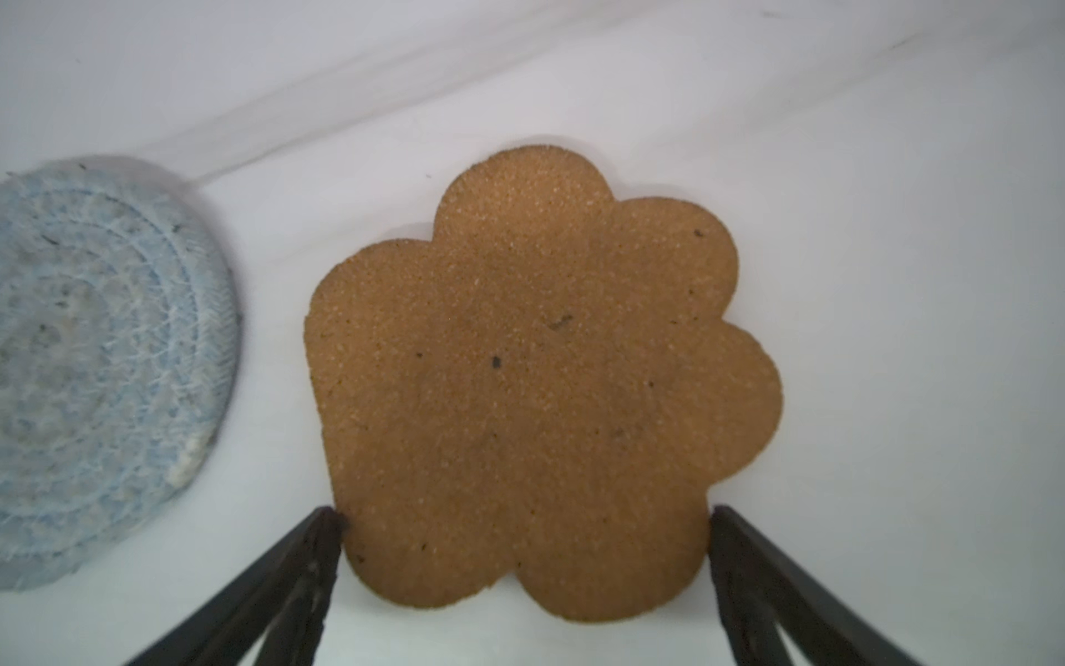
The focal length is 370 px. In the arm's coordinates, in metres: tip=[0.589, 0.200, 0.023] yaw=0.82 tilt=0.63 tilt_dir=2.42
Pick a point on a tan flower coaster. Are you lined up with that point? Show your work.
Tan flower coaster: pixel (536, 376)
Where the gripper would land if lowered vertically: (522, 532)
Offset right in the picture ≈ 0.003 m
Offset up in the picture ≈ 0.036 m
Picture right, in the arm's axes = (cos(yaw), sin(yaw)) = (cos(0.82), sin(0.82)) = (0.682, 0.731)
Picture up, in the arm's axes = (-sin(yaw), cos(yaw)) = (-0.731, 0.682)
Move = offset right · picture right + offset up · picture up = 0.003 · (0.682, 0.731) + 0.036 · (-0.731, 0.682) = (-0.024, 0.027) m
New position = tip + move = (0.589, 0.200) + (-0.024, 0.027) = (0.565, 0.227) m
Length of the move = √((-0.024)² + 0.027²) = 0.036 m
Lined up (within 0.02 m)? 0.036 ≥ 0.02, so no
